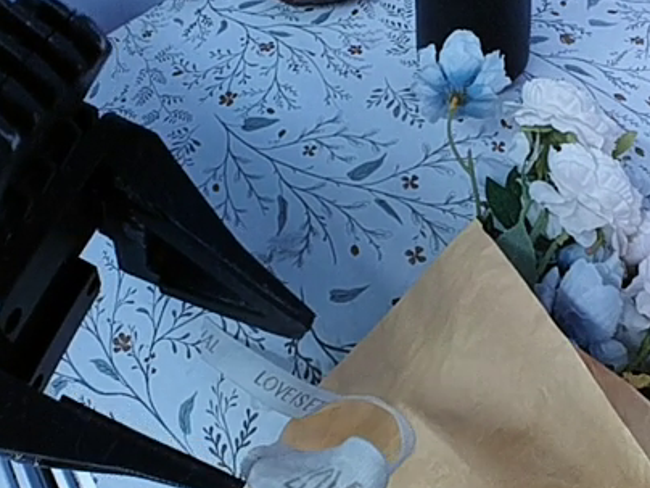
- For the log: distance between the surface at (464, 103) and the surface at (481, 21)? Reply in plain English.
- They're about 0.084 m apart.
- From this vantage point, how far off is the surface at (181, 417)? Reply in plain English.
- Roughly 0.332 m from the viewpoint.
- Judging by depth only, is the surface at (481, 21) nearer to the viewer than the surface at (163, 55)? Reply YES or NO.
- YES.
- Distance of the surface at (164, 343) from camera < 0.5 m? Reply YES or NO.
- YES.
- Where along the depth axis is the surface at (116, 0), counting from the camera? Reply in plain English.
- The depth is 0.632 m.
- How far is the surface at (464, 103) from me, looking through this camera? Reply in plain English.
- Around 0.341 m.
